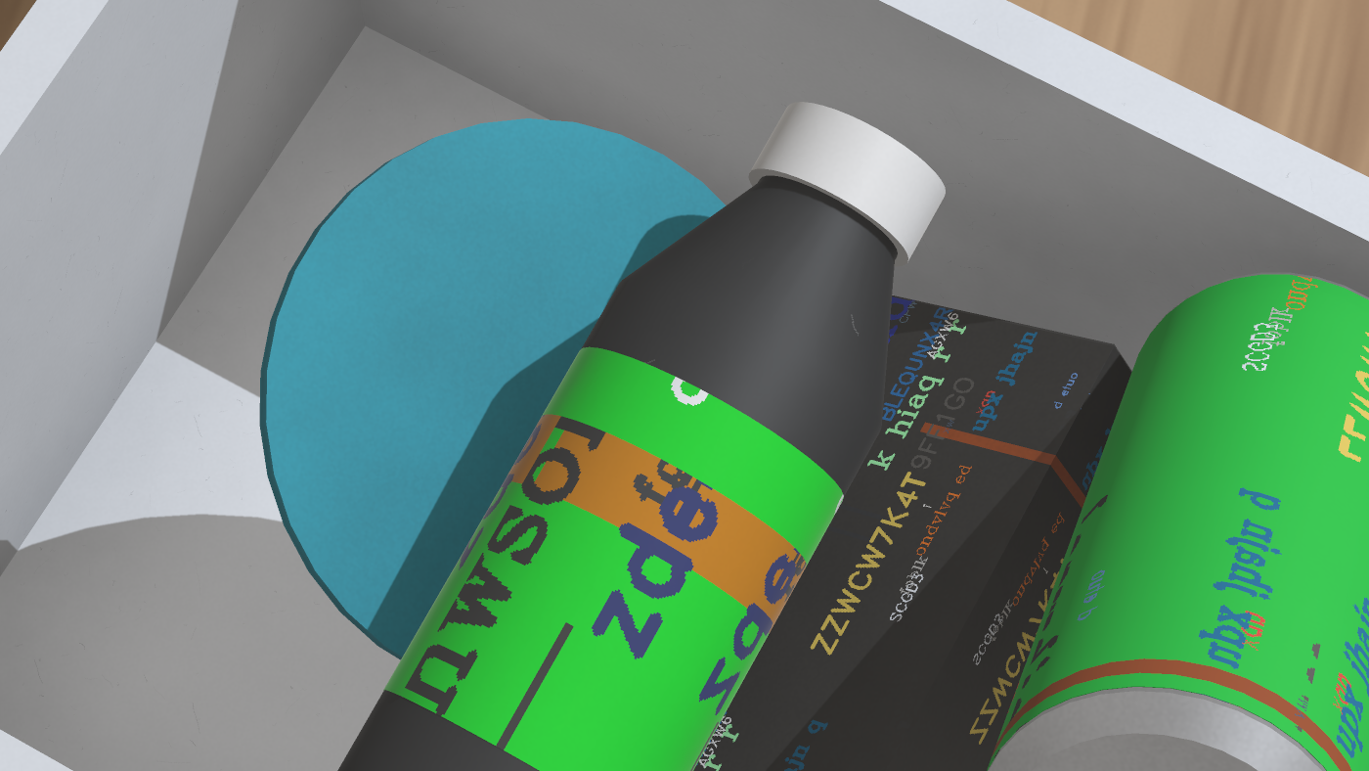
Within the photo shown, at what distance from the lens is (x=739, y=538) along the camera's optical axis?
0.458 m

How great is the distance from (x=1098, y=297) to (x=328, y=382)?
0.517 ft

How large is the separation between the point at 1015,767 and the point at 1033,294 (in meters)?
0.190

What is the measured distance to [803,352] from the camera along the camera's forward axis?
0.462m

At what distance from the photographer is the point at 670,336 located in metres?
0.463

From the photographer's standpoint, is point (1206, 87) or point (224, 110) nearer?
point (224, 110)

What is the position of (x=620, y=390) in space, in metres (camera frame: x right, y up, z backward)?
(-0.010, -0.001, -0.463)

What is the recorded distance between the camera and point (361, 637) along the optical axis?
1.923 feet

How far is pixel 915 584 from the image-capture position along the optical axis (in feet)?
1.648

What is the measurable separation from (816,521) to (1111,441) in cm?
5.0

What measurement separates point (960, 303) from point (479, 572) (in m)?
0.169

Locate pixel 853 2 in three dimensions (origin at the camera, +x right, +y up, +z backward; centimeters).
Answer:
(2.9, 6.6, -51.1)

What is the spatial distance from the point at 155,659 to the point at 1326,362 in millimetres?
242

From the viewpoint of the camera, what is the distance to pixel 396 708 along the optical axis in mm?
458

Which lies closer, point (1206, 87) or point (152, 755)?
point (152, 755)

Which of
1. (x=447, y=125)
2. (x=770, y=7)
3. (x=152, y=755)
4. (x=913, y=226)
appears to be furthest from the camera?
(x=447, y=125)

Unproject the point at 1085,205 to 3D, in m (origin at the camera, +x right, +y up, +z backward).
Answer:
(0.072, 0.032, -0.533)

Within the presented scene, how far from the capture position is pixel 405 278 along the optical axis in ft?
1.620

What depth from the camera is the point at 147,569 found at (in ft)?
1.938

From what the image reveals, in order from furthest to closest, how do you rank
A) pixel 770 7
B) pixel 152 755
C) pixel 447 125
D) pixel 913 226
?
pixel 447 125 > pixel 152 755 > pixel 770 7 > pixel 913 226

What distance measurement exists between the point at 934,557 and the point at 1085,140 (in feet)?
0.251

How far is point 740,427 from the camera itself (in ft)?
1.503

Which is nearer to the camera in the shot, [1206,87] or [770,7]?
[770,7]
